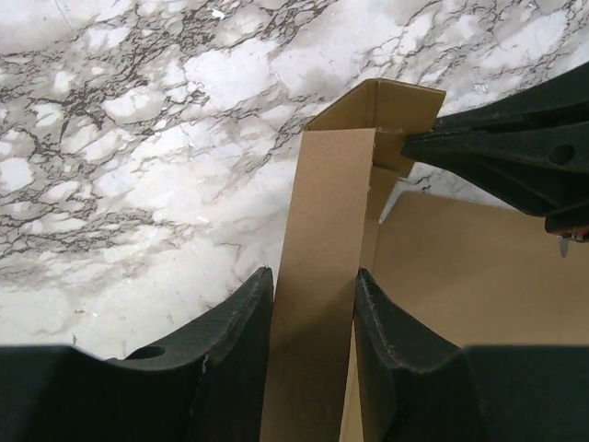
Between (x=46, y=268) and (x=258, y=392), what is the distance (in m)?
0.236

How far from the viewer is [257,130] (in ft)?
0.915

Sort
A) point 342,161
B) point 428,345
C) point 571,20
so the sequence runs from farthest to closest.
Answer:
point 571,20, point 342,161, point 428,345

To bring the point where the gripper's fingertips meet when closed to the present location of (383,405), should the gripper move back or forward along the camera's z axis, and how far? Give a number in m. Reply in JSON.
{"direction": "back", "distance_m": 0.091}

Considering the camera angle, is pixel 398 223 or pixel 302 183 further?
pixel 398 223

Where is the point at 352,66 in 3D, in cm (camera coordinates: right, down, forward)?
(4.1, -10.8, 27.8)

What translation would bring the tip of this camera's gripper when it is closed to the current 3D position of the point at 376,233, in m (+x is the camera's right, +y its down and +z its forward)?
(0.051, -0.012, 0.129)

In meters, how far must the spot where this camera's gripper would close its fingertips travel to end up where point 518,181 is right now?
0.107

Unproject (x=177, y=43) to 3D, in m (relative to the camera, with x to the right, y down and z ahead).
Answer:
(-0.078, -0.120, 0.278)

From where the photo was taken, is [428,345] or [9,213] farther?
[9,213]

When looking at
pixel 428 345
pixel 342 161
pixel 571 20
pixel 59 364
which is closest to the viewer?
pixel 59 364

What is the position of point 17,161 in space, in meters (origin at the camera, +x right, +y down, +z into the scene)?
(-0.182, -0.039, 0.279)

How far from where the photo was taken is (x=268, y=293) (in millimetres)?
125

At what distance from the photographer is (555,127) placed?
15.1 centimetres

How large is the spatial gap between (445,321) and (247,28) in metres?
0.249

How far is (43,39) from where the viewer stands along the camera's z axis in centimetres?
27.8

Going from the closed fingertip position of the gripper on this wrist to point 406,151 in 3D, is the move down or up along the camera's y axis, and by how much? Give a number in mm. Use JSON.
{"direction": "up", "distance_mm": 56}

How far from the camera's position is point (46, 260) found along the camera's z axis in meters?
0.281

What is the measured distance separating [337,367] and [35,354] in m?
0.106

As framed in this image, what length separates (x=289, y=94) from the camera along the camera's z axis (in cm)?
27.8

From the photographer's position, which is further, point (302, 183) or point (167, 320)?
point (167, 320)

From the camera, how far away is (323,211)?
0.136 metres

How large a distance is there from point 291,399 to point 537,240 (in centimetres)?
23.8

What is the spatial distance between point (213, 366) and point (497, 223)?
0.268 m

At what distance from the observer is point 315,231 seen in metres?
0.136

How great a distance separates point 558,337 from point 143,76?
35.1 centimetres

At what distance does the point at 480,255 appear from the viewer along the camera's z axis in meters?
0.279
